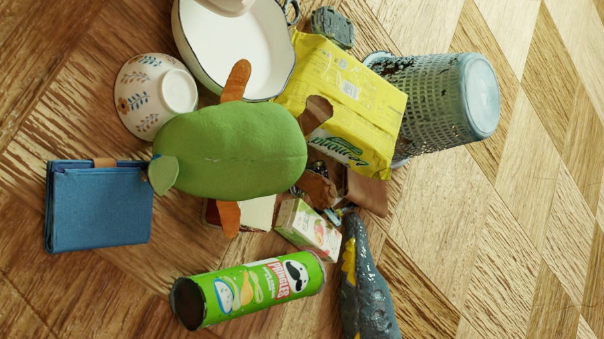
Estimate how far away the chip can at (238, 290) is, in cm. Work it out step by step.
Opposite edges: (170, 308), (322, 262)
True size parallel to the image plane ≈ 22.0 cm
Size in pixels = √((322 − 170)² + (308 − 262)²) = 159 px
Focal length ≈ 610 px
Depth = focal length × true size / size in pixels = 610 × 22.0 / 159 = 84.4 cm
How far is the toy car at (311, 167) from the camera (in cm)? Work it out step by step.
Opposite edges: (288, 192), (326, 165)
True size parallel to the image plane ≈ 7.4 cm
Size in pixels = √((326 − 288)² + (192 − 165)²) = 47 px
Depth = focal length × true size / size in pixels = 610 × 7.4 / 47 = 96.0 cm
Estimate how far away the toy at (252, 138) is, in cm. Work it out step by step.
Opposite edges: (149, 184), (332, 184)
True size parallel to the image plane ≈ 22.7 cm
Size in pixels = 332 − 149 = 183 px
Depth = focal length × true size / size in pixels = 610 × 22.7 / 183 = 75.7 cm
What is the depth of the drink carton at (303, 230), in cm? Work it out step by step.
Opposite edges: (279, 207), (338, 257)
True size parallel to the image plane ≈ 12.1 cm
Size in pixels = √((338 − 279)² + (257 − 207)²) = 77 px
Depth = focal length × true size / size in pixels = 610 × 12.1 / 77 = 95.9 cm
